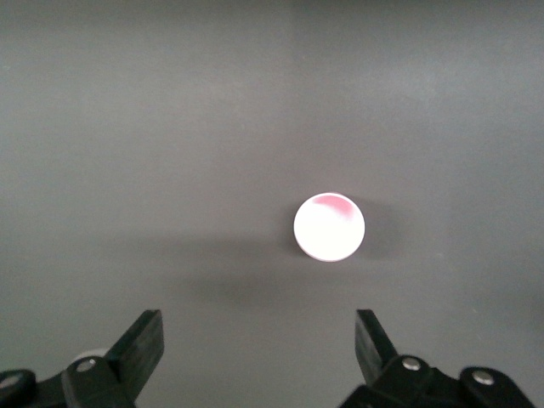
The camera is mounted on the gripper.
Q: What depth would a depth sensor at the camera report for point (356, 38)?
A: Approximately 39.5cm
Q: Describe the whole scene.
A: A single round white object with a pink tint near its top sits on a plain grey surface, a little right of the middle. Soft shadows spread to either side of it. Two black gripper fingers with silver screws reach in from the bottom corners.
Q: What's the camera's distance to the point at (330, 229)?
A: Approximately 39.1cm
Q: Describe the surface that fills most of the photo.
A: It is a plain, mostly smooth grey surface with soft shadows on it.
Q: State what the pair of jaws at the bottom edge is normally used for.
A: They are normally used for gripping and picking up objects.
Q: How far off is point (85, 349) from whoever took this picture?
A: Approximately 53.4cm
